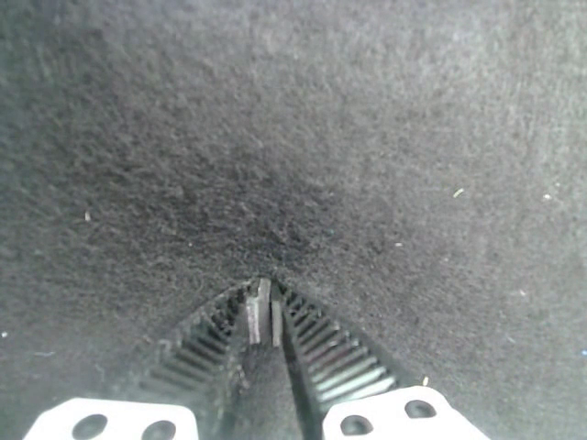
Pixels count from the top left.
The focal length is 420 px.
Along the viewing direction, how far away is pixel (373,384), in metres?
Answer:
approx. 0.107 m
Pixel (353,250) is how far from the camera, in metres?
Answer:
approx. 0.137 m
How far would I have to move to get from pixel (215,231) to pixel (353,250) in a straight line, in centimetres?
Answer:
approx. 4.5 cm
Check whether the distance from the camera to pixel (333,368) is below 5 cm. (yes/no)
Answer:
no
